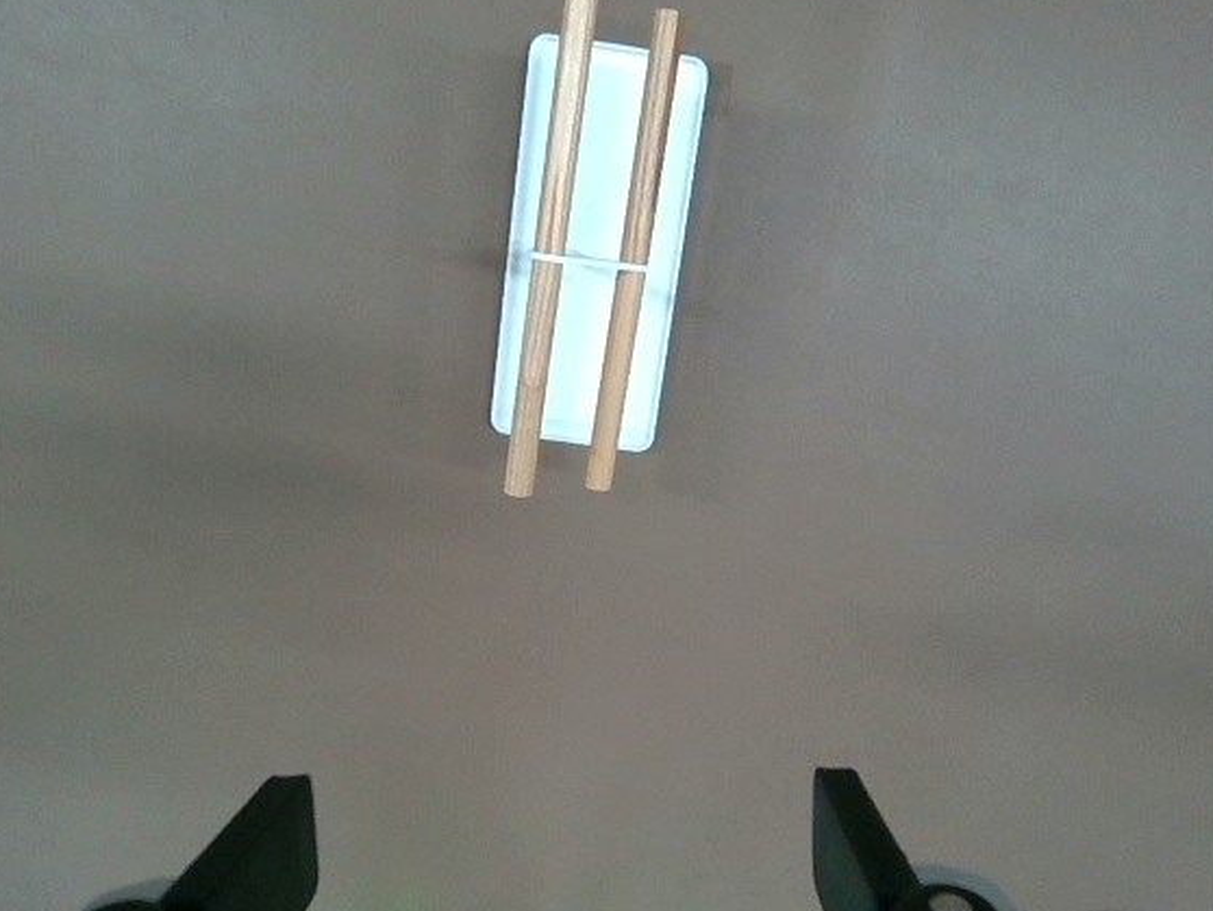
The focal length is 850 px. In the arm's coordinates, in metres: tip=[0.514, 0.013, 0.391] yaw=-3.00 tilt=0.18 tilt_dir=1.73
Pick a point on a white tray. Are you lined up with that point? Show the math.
White tray: at (618, 66)
Going straight down, the gripper lands at: (599, 438)
Offset right in the picture ≈ 0.013 m
Offset up in the picture ≈ 0.202 m
Picture right, in the arm's axes = (cos(yaw), sin(yaw)) = (cos(-3.00), sin(-3.00)) = (-0.990, -0.141)
Picture up, in the arm's axes = (-sin(yaw), cos(yaw)) = (0.141, -0.990)
Move = offset right · picture right + offset up · picture up = 0.013 · (-0.990, -0.141) + 0.202 · (0.141, -0.990) = (0.016, -0.202) m
Goal = tip + move = (0.514, 0.013) + (0.016, -0.202) = (0.530, -0.189) m
Distance to move = √(0.016² + (-0.202)²) = 0.203 m
Lined up (within 0.02 m)? 0.203 ≥ 0.02, so no
